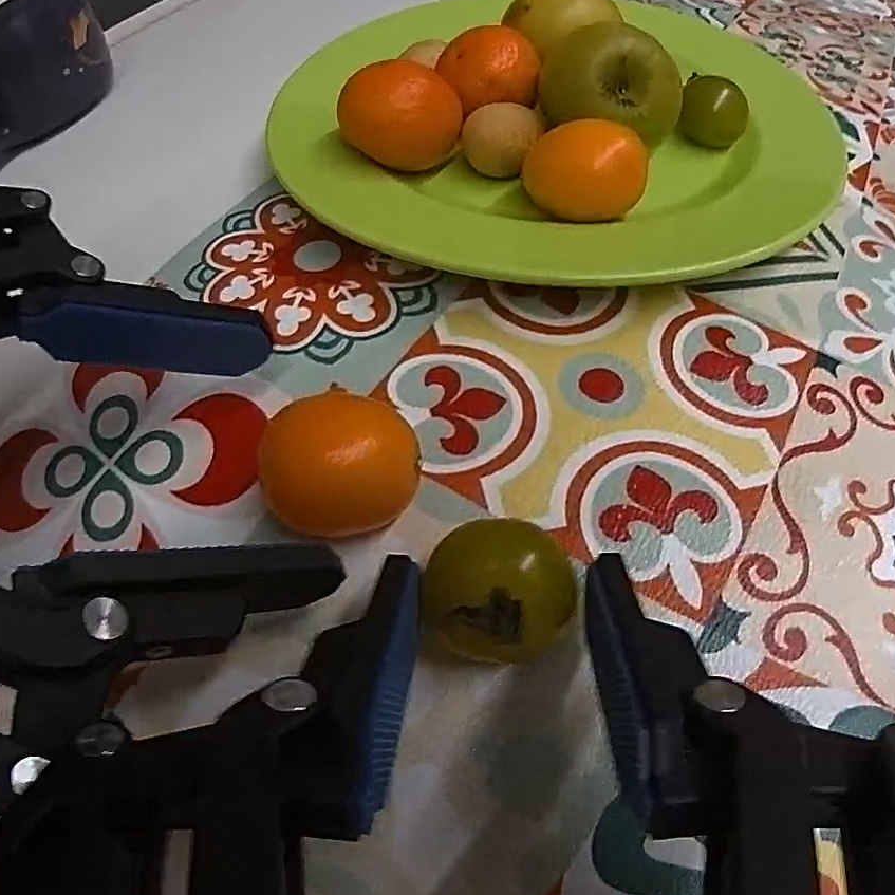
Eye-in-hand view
Hauling the dark blue mug near (29, 67) over to the green apple near (612, 77), which side of the dark blue mug near (29, 67) is the trailing side, right or left?

left

To line the loose orange near (340, 464) up horizontally with the green tomato near (498, 590) in the image, which way should it slide, right or left?

right

If one person said the green apple near (612, 77) is left of the dark blue mug near (29, 67) and another said the dark blue mug near (29, 67) is left of the green apple near (612, 77), which claim would be wrong, the first claim or the second claim?

the first claim

Is `depth(the green apple near (612, 77)) - depth(the loose orange near (340, 464))` positive or negative?

positive

Were the two exactly the same model, which would appear tinier in this gripper's view, the loose orange near (340, 464) or the green apple near (612, 77)?

the green apple

If the green tomato near (498, 590) were picked up and set down right beside the dark blue mug near (29, 67), would it have moved mostly toward the camera or away from the camera?

away from the camera

